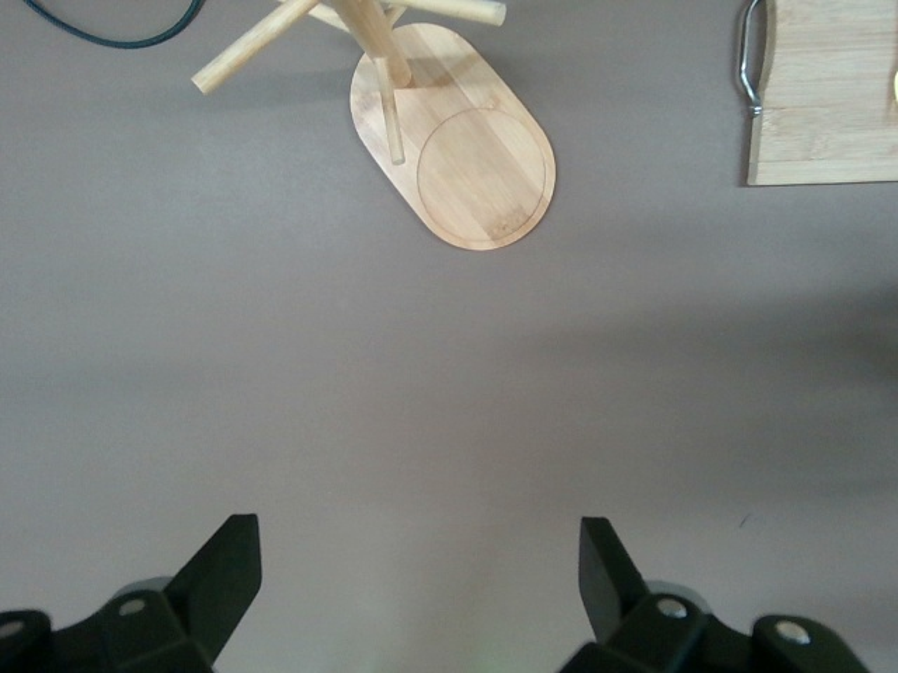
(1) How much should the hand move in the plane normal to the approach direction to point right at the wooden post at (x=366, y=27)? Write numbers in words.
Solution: Left four centimetres and up twenty-four centimetres.
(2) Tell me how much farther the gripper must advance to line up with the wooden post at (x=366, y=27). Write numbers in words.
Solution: Eighteen centimetres.
